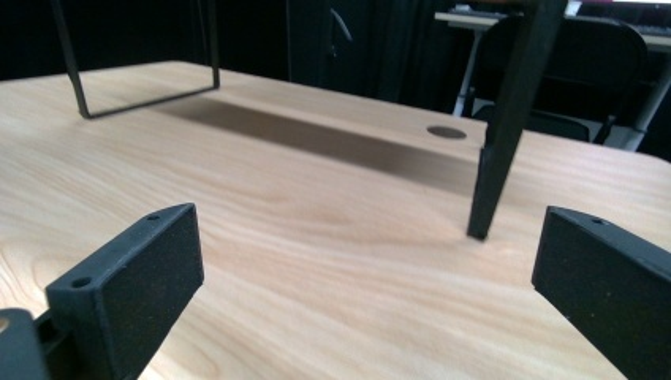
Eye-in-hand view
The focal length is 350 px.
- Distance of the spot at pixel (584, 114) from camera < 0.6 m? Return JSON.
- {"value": false}
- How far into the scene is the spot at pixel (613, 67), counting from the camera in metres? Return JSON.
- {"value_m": 0.93}
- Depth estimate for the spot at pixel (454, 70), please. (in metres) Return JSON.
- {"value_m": 1.86}
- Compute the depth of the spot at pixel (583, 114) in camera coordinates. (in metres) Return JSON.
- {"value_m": 1.45}
